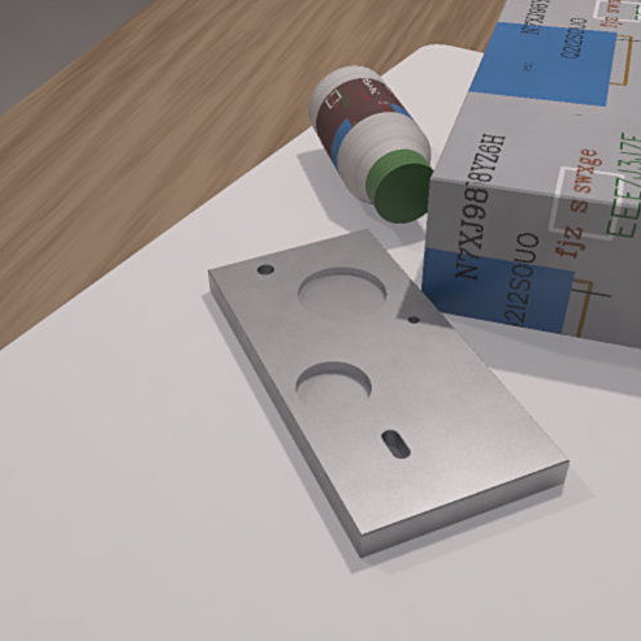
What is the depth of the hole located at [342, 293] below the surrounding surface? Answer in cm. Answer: approximately 0.3 cm
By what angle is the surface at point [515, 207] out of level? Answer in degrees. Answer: approximately 90°
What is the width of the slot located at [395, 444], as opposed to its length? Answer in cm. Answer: approximately 0.6 cm
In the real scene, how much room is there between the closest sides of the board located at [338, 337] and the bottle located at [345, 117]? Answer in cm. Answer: approximately 0.9 cm
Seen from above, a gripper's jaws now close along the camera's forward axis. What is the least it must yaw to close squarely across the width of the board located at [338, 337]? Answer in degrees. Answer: approximately 66°
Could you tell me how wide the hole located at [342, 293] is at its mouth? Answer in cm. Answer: approximately 3.5 cm
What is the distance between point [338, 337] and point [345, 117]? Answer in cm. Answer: approximately 12.8 cm
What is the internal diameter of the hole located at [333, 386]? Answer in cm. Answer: approximately 2.7 cm
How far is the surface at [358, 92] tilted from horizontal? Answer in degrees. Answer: approximately 12°
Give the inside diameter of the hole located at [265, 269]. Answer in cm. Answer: approximately 0.7 cm
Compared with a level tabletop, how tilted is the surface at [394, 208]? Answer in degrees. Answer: approximately 90°
